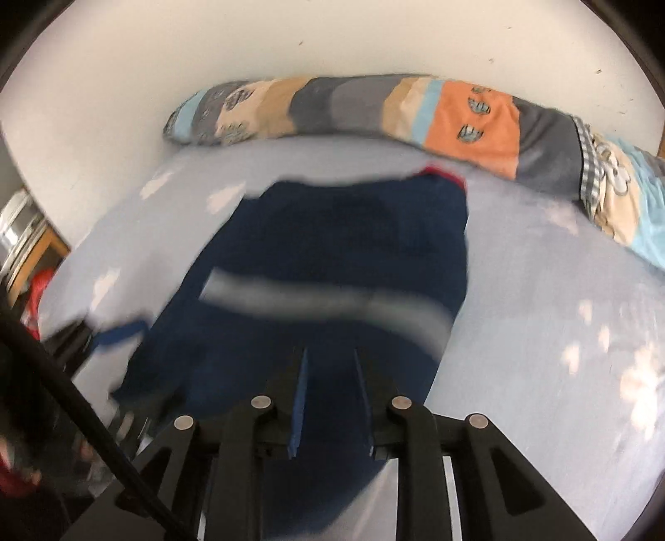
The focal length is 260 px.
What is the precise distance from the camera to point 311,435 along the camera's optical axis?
12.7 centimetres

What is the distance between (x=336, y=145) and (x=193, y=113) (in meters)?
0.565

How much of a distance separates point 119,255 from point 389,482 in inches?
22.94

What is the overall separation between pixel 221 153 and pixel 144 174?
44.4cm

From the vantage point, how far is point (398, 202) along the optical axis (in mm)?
215

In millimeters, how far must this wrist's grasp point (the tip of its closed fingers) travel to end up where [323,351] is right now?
32

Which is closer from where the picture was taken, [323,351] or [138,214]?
[323,351]

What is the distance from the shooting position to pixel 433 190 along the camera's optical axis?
0.711ft

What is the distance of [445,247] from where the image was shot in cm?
19.6

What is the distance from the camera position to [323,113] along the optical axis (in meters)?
0.468

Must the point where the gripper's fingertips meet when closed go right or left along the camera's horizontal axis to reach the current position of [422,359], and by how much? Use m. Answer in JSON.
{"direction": "right", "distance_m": 0.059}

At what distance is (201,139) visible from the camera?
0.671 meters

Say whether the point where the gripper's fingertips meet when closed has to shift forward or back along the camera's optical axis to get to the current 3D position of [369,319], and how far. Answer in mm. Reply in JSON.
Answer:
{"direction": "forward", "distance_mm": 37}

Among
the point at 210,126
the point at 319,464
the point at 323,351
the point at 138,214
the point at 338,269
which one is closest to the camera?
the point at 319,464

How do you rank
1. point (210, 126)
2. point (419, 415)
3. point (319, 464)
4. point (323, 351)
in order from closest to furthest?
point (419, 415) → point (319, 464) → point (323, 351) → point (210, 126)

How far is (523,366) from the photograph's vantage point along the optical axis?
17.7 centimetres

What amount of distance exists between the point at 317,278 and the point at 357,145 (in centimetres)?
40.0

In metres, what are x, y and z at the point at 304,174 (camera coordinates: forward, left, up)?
(0.423, 0.042, 0.198)

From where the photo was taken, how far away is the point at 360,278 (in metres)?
0.187

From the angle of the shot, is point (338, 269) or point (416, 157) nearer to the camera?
point (338, 269)

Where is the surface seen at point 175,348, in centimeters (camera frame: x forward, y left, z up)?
(18.9, 13.2, -5.4)

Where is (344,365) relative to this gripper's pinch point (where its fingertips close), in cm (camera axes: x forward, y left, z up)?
(2.0, -0.9, -1.1)

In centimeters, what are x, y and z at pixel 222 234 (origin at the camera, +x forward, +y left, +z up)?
(26.6, 11.7, 5.8)

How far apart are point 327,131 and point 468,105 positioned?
31.7cm

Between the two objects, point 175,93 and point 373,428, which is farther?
point 175,93

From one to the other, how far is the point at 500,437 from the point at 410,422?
3.0 centimetres

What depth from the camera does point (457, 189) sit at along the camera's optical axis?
22.7 centimetres
